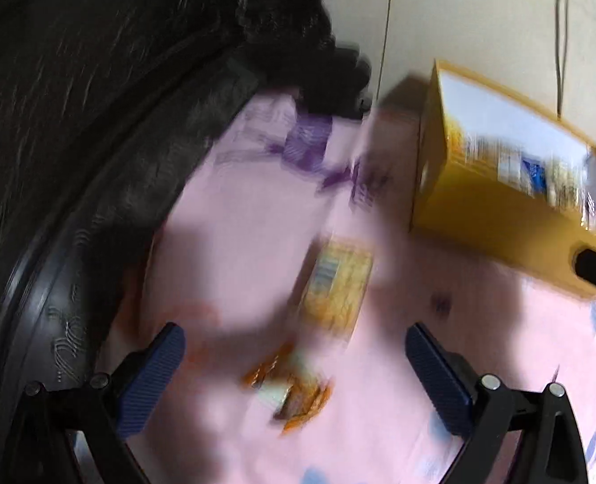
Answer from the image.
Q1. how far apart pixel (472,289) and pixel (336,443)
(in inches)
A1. 8.1 in.

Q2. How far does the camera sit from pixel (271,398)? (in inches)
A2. 8.0 in.

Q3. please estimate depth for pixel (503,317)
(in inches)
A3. 9.0 in.

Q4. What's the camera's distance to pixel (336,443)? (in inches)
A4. 7.3 in.

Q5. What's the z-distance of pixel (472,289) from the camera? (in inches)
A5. 9.8 in.

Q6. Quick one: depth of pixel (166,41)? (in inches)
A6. 8.2 in.

